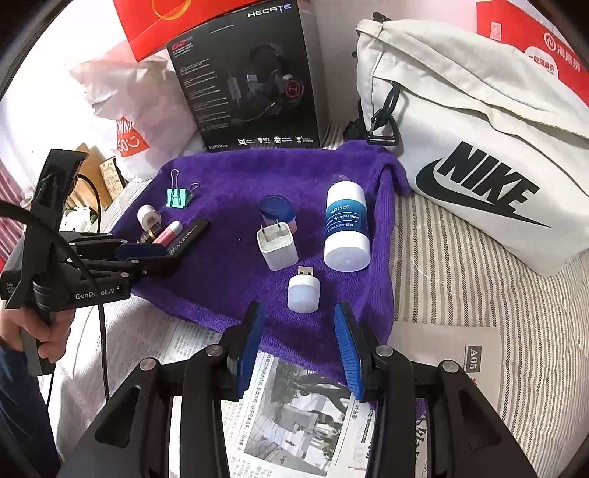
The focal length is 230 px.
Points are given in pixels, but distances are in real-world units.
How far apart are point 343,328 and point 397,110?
189 millimetres

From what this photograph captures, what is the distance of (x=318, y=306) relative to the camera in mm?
156

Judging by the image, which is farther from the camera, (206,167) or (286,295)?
(206,167)

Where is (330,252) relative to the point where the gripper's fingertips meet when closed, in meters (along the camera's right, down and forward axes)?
(0.021, -0.035, 0.033)

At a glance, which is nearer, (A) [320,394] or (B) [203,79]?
(A) [320,394]

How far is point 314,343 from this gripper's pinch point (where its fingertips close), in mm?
38

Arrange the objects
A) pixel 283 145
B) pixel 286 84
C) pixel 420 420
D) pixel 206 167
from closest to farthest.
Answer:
pixel 420 420
pixel 286 84
pixel 206 167
pixel 283 145

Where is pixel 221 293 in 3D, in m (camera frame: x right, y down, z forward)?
(-0.069, 0.038, 0.189)

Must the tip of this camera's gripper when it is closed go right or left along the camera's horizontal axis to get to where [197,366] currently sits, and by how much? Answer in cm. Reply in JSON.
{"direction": "left", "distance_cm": 3.7}

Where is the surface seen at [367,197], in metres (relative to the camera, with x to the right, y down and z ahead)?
(0.065, -0.051, 0.209)

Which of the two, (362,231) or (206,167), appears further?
(206,167)

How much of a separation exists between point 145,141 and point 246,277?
30.3 centimetres

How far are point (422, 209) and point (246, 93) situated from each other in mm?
277

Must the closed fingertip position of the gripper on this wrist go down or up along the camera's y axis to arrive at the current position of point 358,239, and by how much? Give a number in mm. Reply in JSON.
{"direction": "up", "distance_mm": 44}

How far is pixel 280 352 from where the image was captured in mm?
127

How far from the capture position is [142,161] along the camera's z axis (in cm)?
31.5

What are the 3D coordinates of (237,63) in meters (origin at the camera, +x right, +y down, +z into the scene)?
(-0.084, -0.251, 0.217)

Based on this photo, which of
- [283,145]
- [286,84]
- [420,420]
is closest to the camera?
[420,420]

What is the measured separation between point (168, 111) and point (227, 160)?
15.7 cm

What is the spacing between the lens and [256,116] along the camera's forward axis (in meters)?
0.288

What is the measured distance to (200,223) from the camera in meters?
0.231

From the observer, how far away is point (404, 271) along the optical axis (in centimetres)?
17.9

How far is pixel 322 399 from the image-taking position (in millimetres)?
130

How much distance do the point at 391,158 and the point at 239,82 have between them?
0.758ft

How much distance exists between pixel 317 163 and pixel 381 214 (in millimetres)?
108

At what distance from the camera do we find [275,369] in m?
0.148

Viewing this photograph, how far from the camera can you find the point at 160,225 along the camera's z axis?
0.252 metres
